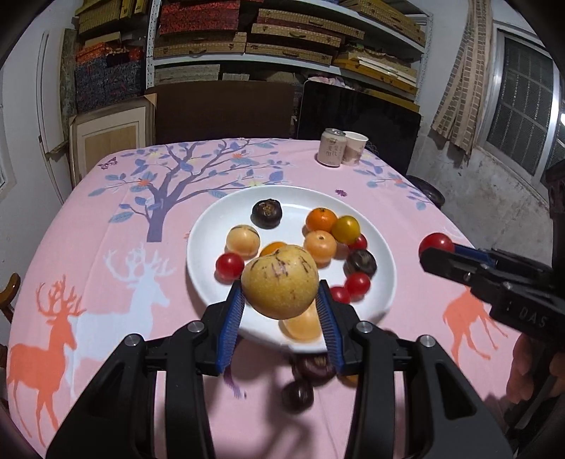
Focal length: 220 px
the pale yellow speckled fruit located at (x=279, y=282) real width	4 cm
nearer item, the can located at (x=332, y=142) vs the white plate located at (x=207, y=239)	the white plate
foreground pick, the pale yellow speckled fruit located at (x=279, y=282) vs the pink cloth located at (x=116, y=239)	the pale yellow speckled fruit
